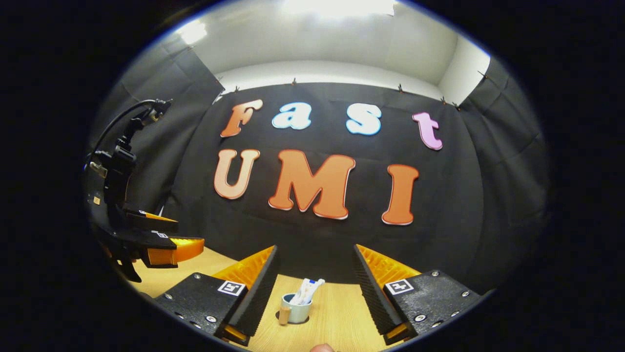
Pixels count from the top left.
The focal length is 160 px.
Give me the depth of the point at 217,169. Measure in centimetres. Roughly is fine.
73 centimetres or so.
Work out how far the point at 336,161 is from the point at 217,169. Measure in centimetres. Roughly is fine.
Best guess: 62 centimetres.
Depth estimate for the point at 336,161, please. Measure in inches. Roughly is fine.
Somewhere near 25 inches.
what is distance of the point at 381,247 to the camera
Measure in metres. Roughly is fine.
The camera is 0.54 metres from the point at 381,247.
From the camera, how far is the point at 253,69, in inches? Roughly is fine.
That's 39 inches.
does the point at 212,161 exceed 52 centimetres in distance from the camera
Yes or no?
yes
